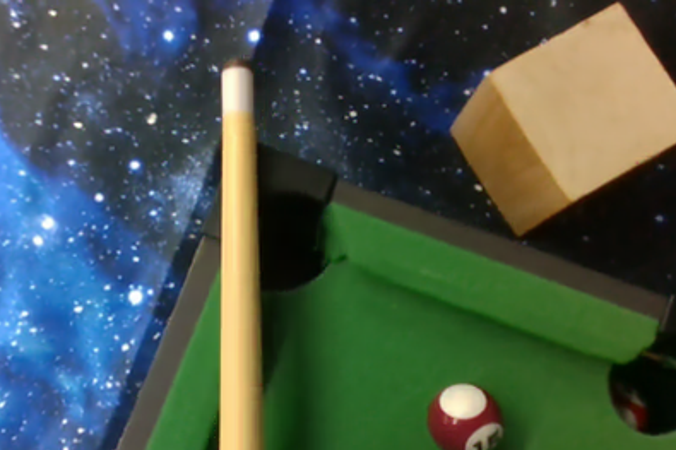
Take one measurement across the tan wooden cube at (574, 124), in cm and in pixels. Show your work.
Real size ≈ 5.7 cm
Opposite edges: (530, 50), (609, 184)
Size in the image = √((609 - 530)² + (184 - 50)²) = 156 px
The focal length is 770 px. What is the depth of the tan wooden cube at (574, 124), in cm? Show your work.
Distance = focal length × real size / size in the image = 770 × 5.7 / 156 = 28.1 cm
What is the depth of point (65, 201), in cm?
34.0
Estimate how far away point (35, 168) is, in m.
0.34
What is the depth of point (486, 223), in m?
0.34
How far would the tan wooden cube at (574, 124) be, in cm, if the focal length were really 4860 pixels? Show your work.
Distance = focal length × real size / size in the image = 4860 × 5.7 / 156 = 177.6 cm
